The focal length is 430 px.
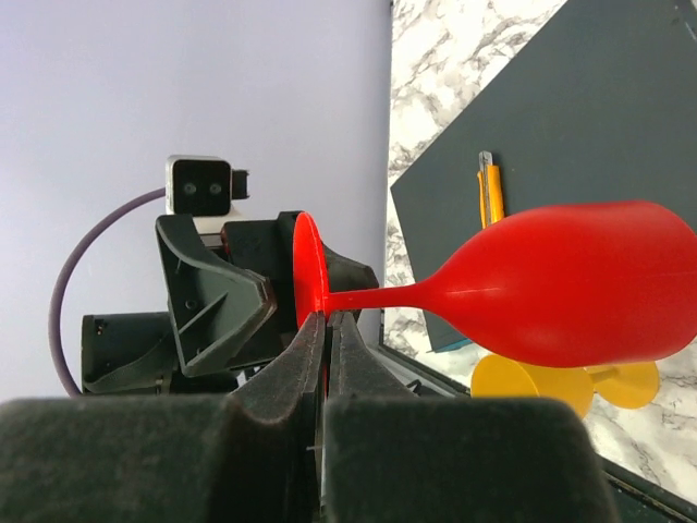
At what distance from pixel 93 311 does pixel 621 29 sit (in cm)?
76.6

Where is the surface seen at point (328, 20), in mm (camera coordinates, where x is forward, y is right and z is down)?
(794, -44, -458)

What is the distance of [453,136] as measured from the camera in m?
0.59

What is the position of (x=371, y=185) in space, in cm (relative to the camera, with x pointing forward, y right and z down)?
(87.3, 4.1, -16.1)

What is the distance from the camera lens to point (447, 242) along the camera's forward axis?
61.2 centimetres

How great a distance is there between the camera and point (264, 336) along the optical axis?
0.852 ft

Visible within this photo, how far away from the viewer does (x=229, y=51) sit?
2.361ft

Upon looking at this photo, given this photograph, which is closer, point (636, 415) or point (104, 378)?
point (104, 378)

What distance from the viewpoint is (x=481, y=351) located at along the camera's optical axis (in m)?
0.62

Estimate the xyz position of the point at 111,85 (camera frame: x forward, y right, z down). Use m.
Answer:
(0.647, -0.368, -0.275)

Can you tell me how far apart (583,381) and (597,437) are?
0.477 feet

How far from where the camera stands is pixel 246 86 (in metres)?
0.74

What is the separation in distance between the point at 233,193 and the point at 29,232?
48.8 cm

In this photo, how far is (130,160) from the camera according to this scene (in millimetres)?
670

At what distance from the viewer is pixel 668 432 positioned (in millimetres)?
404

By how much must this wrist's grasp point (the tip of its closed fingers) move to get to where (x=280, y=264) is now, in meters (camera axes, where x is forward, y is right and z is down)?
(0.145, -0.043, -0.020)

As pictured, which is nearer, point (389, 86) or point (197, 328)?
point (197, 328)

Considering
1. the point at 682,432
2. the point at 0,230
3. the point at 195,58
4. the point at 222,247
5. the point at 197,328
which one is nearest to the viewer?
the point at 197,328

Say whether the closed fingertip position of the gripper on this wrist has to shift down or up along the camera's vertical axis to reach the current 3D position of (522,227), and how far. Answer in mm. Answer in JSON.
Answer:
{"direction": "up", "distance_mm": 36}

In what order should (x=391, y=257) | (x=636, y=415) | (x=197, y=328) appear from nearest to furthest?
1. (x=197, y=328)
2. (x=636, y=415)
3. (x=391, y=257)

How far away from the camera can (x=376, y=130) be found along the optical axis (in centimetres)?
86.4

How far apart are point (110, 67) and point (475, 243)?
0.68m

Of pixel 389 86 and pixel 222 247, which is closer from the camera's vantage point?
pixel 222 247

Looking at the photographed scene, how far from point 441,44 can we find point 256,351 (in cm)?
61.4

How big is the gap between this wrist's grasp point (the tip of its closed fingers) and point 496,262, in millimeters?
76

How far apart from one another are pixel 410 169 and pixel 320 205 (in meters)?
0.21

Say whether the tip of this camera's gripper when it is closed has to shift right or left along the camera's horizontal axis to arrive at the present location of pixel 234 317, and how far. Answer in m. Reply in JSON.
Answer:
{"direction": "left", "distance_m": 0.052}
